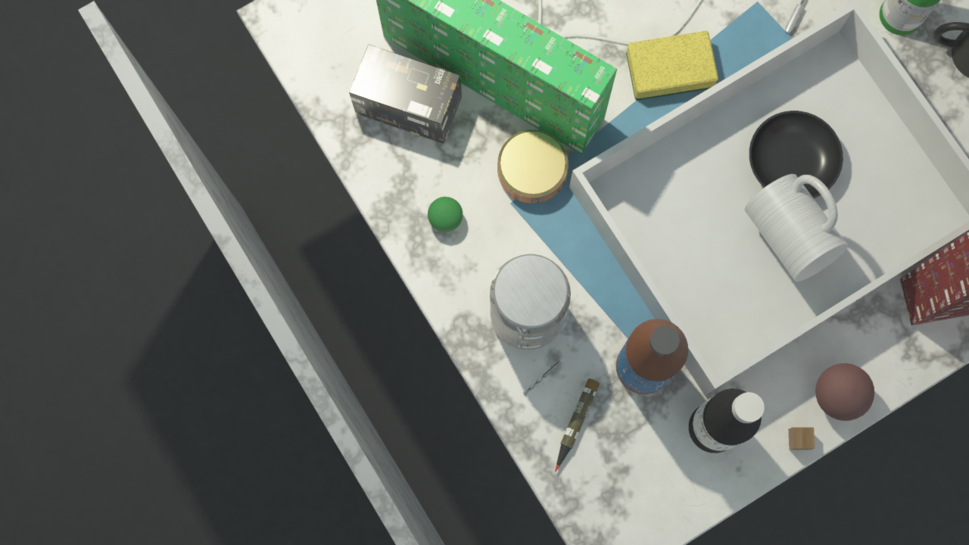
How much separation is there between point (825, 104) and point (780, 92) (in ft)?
0.187

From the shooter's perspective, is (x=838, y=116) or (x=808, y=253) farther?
(x=838, y=116)

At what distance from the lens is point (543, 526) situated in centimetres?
234.6

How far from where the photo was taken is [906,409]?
2.382 m

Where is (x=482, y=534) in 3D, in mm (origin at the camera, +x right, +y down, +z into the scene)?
(-3, 442, 2344)

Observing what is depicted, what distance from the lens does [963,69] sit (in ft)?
5.606

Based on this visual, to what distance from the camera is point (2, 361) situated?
2.407 meters

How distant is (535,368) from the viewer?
5.408 feet

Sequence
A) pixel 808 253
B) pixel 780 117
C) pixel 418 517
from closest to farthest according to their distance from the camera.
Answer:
pixel 808 253 → pixel 780 117 → pixel 418 517

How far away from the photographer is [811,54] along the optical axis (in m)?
1.720

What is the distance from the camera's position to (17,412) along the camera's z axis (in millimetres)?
2389

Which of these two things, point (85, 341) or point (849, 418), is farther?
point (85, 341)

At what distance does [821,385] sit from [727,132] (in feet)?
1.090

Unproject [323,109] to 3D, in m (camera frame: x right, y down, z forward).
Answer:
(-0.199, -0.202, 1.714)

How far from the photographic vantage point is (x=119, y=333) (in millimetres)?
2416

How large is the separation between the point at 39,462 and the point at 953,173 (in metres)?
1.566

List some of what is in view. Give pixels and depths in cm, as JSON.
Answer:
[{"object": "box", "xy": [406, 93], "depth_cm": 163.4}]

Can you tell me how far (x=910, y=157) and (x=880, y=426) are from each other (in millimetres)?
810
